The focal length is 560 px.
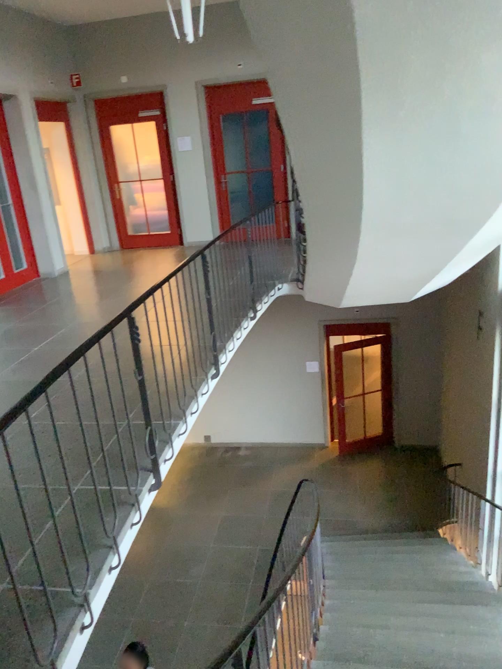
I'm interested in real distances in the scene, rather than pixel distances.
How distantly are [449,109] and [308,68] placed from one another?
0.59 metres

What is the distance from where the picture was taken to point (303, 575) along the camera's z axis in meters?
3.08

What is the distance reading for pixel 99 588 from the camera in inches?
89.6

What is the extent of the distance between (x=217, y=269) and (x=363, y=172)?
1842 millimetres

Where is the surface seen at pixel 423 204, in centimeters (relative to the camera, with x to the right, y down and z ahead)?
(97, -69, 310)

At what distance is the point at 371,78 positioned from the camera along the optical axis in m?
2.01

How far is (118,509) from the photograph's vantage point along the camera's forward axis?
2.75 meters

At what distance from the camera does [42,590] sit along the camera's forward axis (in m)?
2.20

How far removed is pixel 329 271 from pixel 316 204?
56.9 inches

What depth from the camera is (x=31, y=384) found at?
426 cm

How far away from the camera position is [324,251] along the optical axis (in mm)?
4289

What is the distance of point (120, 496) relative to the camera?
2.83 meters

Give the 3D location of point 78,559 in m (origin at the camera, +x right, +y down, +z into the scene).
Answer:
(-0.73, 0.99, 2.37)

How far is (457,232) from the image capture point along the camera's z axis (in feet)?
11.9

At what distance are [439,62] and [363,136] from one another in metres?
0.52

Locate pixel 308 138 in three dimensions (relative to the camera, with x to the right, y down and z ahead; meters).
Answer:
(0.27, -0.87, 2.57)

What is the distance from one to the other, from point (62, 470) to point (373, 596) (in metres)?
3.87
